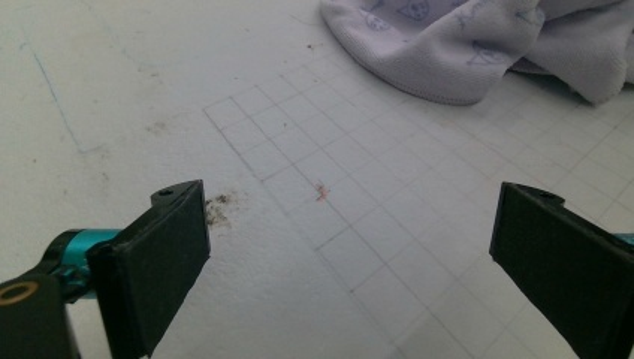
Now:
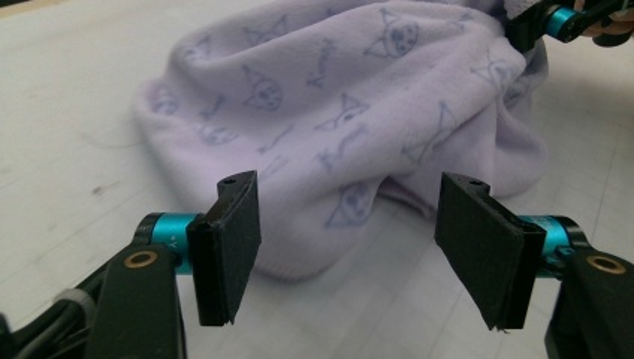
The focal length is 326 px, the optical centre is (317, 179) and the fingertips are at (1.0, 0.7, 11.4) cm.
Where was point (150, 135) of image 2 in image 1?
[329, 19]
